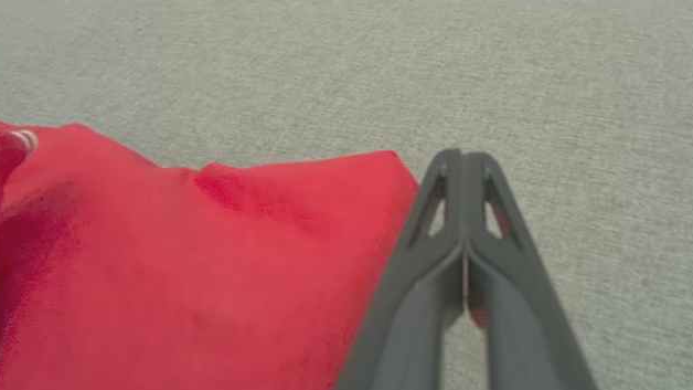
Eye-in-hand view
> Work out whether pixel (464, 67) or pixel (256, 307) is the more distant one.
pixel (464, 67)
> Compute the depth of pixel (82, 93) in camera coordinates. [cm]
32.2 centimetres
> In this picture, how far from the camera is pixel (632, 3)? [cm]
27.8 centimetres
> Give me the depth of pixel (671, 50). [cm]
23.5 centimetres
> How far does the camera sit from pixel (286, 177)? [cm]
19.8 centimetres
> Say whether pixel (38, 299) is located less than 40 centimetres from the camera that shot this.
yes
